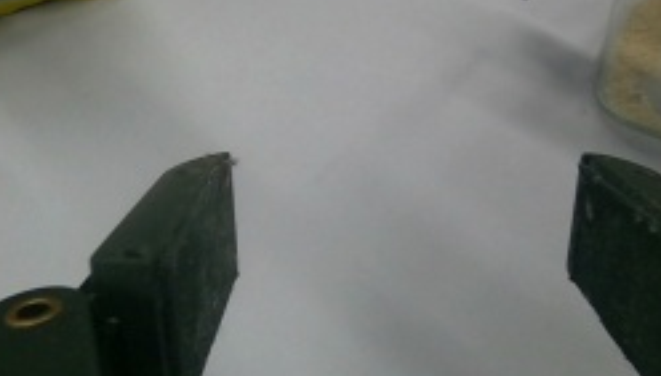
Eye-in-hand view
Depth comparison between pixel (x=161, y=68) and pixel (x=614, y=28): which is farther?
pixel (x=161, y=68)

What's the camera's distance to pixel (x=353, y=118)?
20.9 cm

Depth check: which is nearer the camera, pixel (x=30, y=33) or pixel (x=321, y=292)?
pixel (x=321, y=292)

